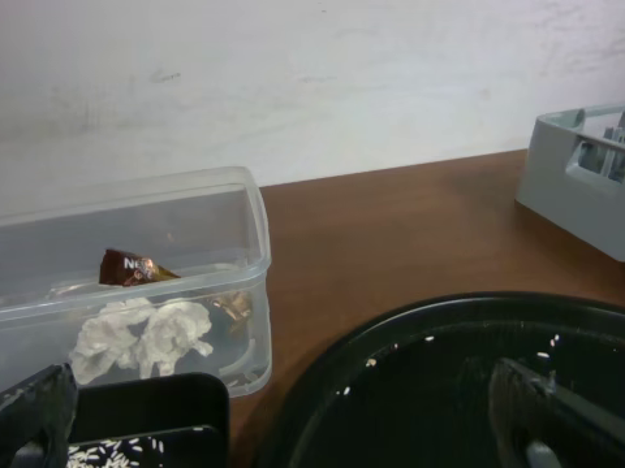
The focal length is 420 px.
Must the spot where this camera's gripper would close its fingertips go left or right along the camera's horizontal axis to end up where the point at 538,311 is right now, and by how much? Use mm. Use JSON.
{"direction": "right", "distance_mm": 186}

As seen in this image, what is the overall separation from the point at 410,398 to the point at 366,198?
32.8 centimetres

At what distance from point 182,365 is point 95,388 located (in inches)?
2.48

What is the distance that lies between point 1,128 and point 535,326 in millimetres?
629

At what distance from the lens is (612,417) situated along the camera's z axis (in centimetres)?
7.0

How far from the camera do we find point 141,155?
0.57m

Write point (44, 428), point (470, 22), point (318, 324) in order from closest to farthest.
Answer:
point (44, 428) < point (318, 324) < point (470, 22)

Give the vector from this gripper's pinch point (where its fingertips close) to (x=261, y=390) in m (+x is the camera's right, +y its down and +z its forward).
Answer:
(-0.031, 0.081, 0.212)

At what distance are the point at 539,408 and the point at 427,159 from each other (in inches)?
24.61

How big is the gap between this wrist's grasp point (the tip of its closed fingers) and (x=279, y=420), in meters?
0.19

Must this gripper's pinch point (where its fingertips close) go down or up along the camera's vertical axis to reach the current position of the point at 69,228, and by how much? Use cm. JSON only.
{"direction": "up", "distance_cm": 4.0}

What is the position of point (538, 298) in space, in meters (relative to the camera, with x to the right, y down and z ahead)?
(0.180, 0.052, 0.347)

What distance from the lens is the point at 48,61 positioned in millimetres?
488

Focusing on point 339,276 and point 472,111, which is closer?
point 339,276

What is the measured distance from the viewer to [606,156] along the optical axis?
0.43 m

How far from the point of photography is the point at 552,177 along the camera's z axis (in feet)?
1.59

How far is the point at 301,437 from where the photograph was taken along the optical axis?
0.880 feet

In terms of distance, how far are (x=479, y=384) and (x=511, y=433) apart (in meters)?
0.23

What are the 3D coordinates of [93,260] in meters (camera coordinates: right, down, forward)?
(-0.235, 0.029, 0.437)

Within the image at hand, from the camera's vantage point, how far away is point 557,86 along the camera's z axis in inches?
26.14

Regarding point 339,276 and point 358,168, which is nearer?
point 339,276

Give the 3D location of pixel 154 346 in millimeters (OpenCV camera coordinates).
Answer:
(-114, 81, 295)

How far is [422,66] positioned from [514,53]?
0.465ft

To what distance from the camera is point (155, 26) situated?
500mm

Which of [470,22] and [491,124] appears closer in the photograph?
[470,22]

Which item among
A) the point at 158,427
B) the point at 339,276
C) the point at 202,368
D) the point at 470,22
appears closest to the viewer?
the point at 158,427

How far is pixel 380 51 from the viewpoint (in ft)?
1.90
